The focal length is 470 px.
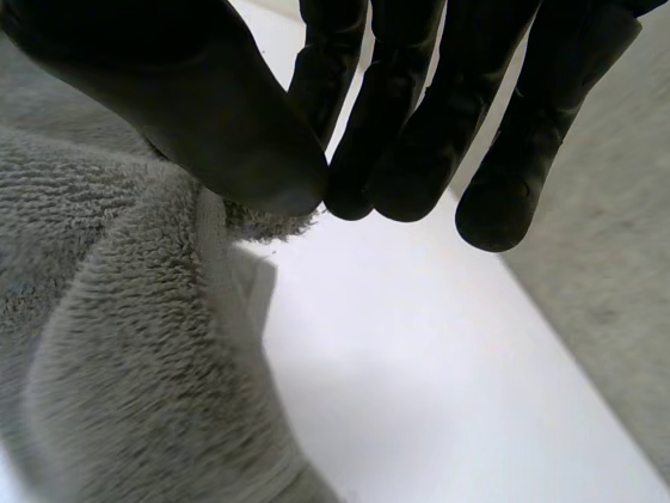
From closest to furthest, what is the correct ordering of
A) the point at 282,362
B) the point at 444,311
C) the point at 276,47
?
the point at 282,362, the point at 444,311, the point at 276,47

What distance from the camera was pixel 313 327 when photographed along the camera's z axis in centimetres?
41.3

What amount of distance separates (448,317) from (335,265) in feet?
0.512

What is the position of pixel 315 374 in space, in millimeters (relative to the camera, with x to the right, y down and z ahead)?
(-15, 100, 383)

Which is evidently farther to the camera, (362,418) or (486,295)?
(486,295)

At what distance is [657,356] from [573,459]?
196mm

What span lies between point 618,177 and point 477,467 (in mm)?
434

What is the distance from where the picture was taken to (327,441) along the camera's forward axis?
1.137ft

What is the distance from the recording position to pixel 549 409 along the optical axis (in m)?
0.533

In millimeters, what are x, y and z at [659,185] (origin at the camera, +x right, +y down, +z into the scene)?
(406, -82, 578)

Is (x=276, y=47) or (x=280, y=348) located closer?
(x=280, y=348)

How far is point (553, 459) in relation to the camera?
47.5 centimetres

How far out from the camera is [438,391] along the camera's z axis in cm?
44.8

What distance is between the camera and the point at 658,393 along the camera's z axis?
0.581 m

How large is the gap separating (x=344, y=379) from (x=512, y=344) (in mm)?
286

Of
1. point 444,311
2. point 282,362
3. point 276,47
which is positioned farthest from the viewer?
point 276,47

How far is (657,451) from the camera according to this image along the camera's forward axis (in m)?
0.582

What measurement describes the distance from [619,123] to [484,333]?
33.5 centimetres

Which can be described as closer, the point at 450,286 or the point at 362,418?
the point at 362,418

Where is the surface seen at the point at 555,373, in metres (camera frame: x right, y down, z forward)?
(0.284, 0.157, 0.597)

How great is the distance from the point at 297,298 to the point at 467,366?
20.7 cm

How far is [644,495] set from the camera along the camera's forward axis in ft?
1.732

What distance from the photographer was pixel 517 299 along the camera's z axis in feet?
2.222
